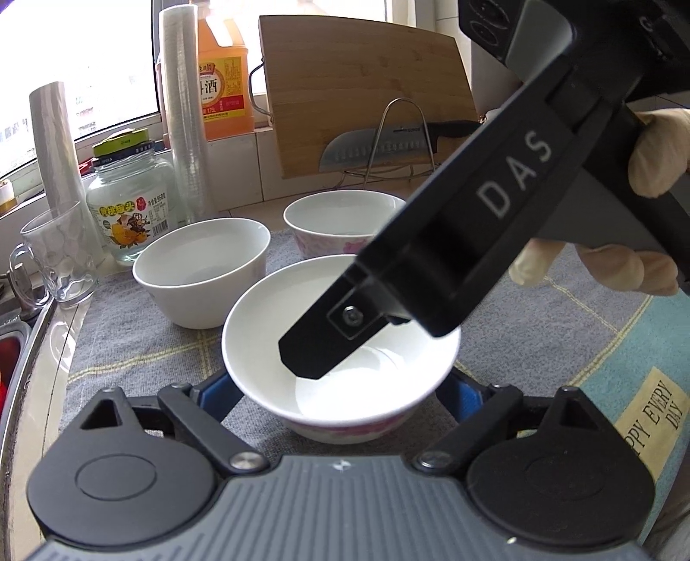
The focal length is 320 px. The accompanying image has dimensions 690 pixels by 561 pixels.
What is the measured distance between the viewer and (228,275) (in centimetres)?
18.9

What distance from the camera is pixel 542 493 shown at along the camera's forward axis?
4.3 centimetres

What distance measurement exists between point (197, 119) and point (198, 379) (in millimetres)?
306

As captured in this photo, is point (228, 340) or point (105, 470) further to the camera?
point (228, 340)

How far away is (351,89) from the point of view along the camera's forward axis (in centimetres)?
37.9

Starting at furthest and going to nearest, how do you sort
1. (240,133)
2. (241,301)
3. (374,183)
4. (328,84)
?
1. (374,183)
2. (240,133)
3. (328,84)
4. (241,301)

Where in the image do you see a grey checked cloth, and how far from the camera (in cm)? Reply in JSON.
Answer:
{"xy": [151, 345], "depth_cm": 20.7}

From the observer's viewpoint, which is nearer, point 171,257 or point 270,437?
point 270,437

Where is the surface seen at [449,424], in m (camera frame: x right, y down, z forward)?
(0.058, 0.072, 0.154)

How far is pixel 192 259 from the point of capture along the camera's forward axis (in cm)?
26.0

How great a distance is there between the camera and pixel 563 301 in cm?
23.8

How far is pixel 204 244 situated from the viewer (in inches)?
10.43

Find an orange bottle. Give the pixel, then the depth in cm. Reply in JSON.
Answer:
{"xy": [222, 82], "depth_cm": 35.6}

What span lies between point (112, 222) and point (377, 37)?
450 millimetres

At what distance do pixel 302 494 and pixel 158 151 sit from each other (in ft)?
1.491

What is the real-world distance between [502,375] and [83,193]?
0.462 meters

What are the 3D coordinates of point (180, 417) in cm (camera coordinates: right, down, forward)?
(-4.3, 3.4, 7.4)

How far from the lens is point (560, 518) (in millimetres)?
35

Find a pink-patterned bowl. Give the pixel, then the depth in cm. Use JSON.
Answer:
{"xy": [341, 225], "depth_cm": 31.3}

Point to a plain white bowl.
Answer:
[203,272]

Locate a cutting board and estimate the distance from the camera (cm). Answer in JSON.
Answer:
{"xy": [362, 86], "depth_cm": 38.5}

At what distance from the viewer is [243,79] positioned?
0.372 m
